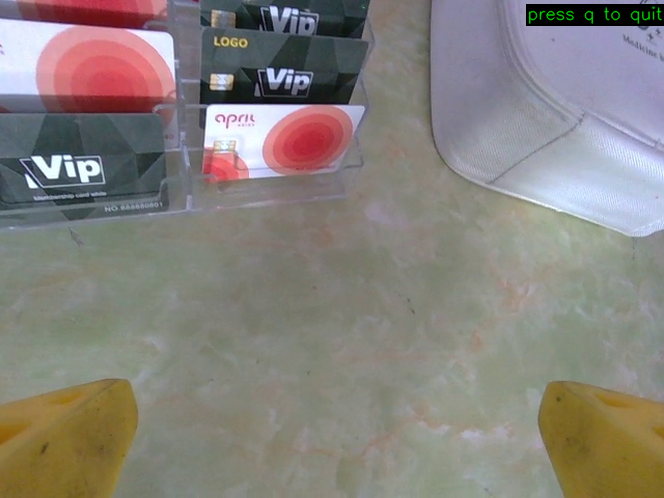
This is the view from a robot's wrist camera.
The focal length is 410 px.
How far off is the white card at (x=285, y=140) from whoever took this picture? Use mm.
Roughly 224 mm

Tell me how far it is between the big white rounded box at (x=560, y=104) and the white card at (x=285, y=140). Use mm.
Roughly 162 mm

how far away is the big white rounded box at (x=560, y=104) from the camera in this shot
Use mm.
Roughly 237 mm

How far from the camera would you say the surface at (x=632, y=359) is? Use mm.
Roughly 320 mm

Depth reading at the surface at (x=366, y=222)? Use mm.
Roughly 266 mm

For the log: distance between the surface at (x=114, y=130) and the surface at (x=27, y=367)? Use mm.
Roughly 110 mm

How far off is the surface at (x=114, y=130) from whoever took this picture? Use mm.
Roughly 179 mm

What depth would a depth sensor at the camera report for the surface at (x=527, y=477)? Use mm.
Roughly 251 mm

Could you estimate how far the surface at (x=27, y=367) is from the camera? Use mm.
Roughly 176 mm

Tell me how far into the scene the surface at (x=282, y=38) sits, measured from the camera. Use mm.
Roughly 193 mm

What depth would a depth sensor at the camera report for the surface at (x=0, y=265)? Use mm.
Roughly 184 mm

